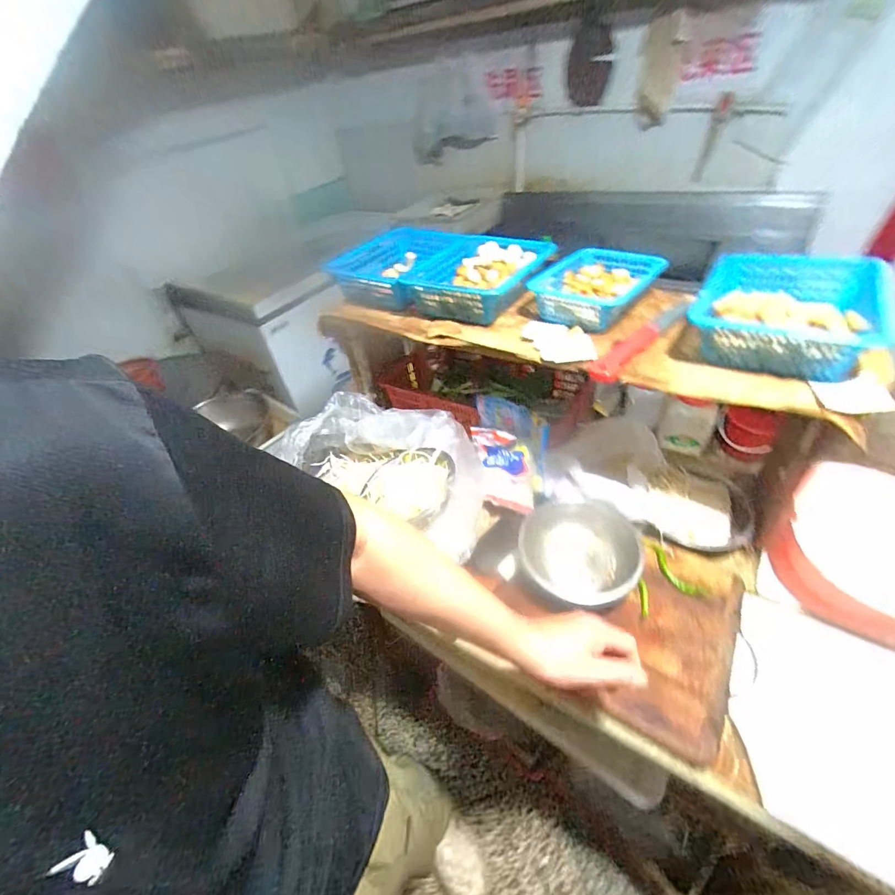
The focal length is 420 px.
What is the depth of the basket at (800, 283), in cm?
58.7
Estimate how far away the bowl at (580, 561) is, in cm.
67.1
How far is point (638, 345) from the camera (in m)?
0.618
